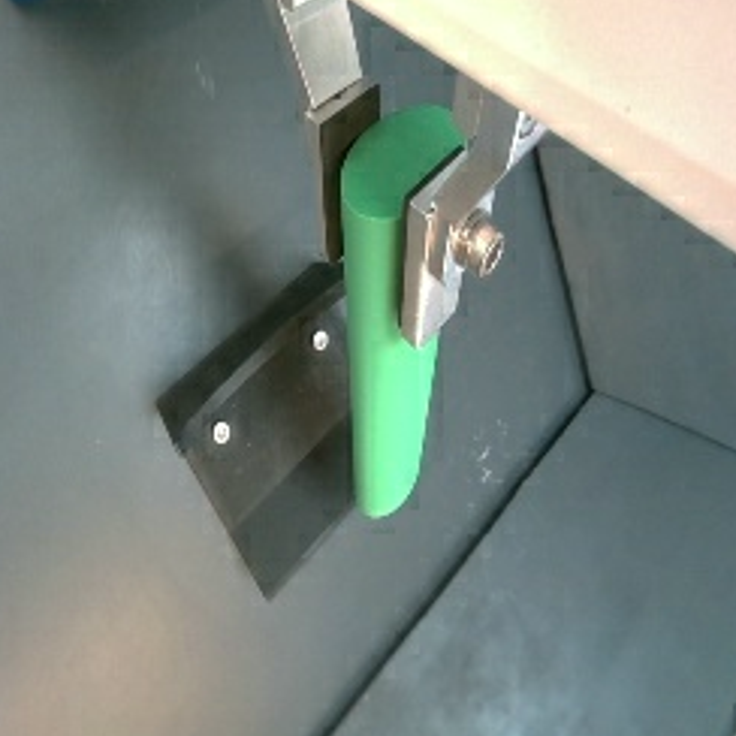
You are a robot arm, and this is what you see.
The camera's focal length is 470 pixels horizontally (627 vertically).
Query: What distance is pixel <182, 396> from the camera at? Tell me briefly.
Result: It's about 252 mm away.
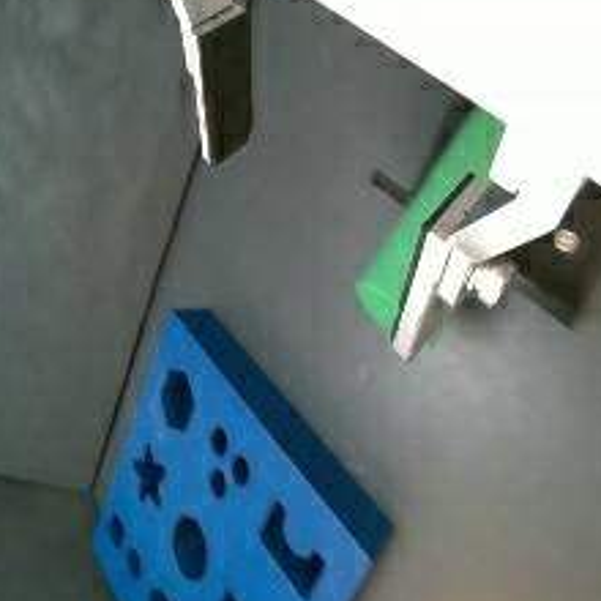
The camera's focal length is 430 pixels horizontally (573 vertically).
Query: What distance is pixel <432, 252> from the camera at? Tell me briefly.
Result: It's about 106 mm away.
